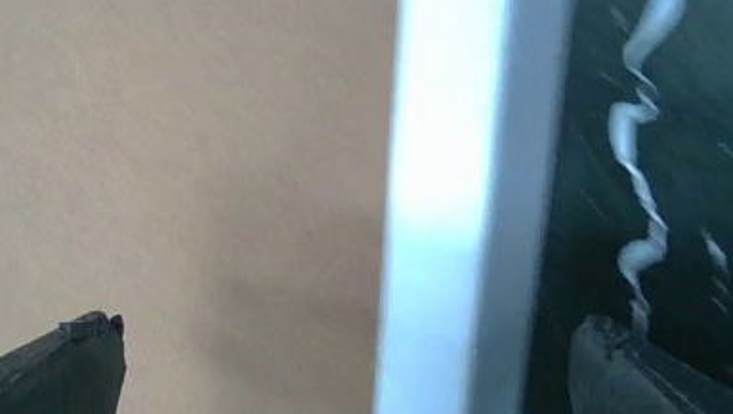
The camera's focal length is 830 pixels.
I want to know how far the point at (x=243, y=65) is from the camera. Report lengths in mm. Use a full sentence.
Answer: The point at (x=243, y=65) sits 167 millimetres from the camera.
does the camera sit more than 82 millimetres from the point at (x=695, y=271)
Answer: Yes
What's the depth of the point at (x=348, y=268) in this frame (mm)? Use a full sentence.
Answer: The point at (x=348, y=268) lies at roughly 162 millimetres from the camera.
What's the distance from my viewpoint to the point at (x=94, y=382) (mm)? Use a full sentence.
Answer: The estimated depth of the point at (x=94, y=382) from the camera is 135 millimetres.
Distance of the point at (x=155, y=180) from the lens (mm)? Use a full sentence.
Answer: From the lens, the point at (x=155, y=180) is about 186 millimetres away.
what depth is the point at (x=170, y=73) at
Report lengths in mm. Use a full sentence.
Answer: From the viewpoint of this photo, the point at (x=170, y=73) is 178 millimetres away.
